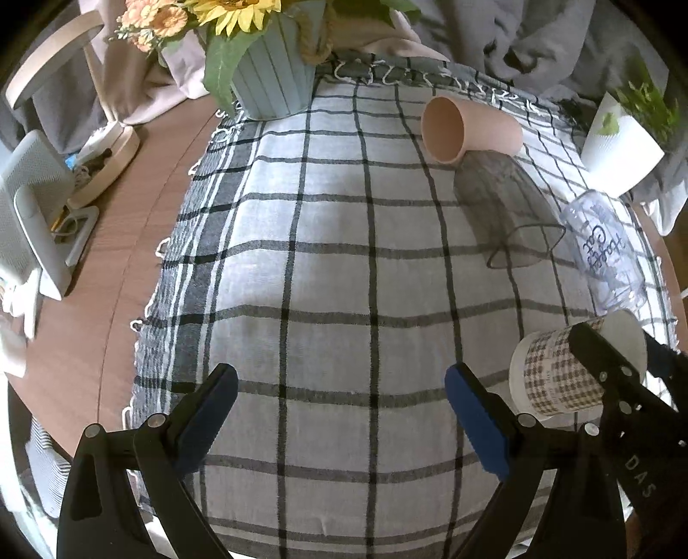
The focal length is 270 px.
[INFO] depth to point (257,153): 24 centimeters
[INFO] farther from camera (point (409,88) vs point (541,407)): Point (409,88)
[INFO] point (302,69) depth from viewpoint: 22 centimeters
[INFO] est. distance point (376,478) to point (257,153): 31 centimeters
